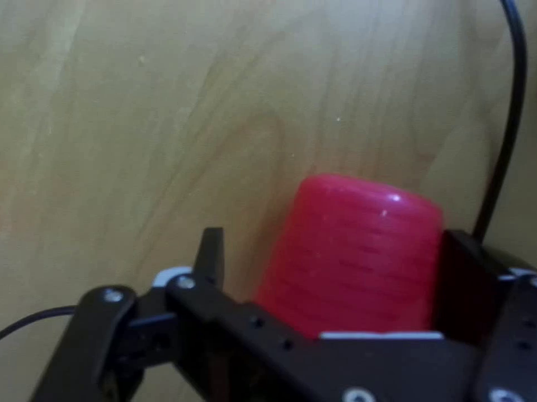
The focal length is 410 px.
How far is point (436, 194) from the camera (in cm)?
19.9
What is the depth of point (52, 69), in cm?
19.0
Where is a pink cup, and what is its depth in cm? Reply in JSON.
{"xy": [350, 257], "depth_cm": 14.4}
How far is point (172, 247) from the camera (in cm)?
20.4
